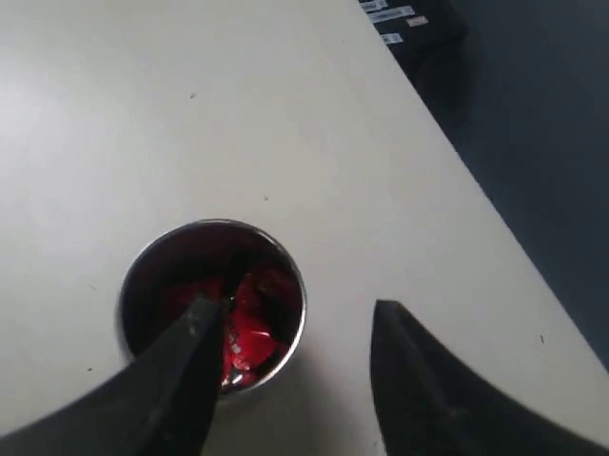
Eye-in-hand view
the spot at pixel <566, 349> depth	265 mm.
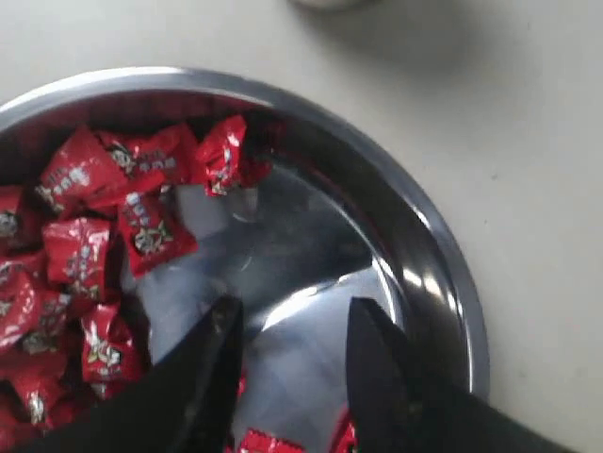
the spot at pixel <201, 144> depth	184 mm.
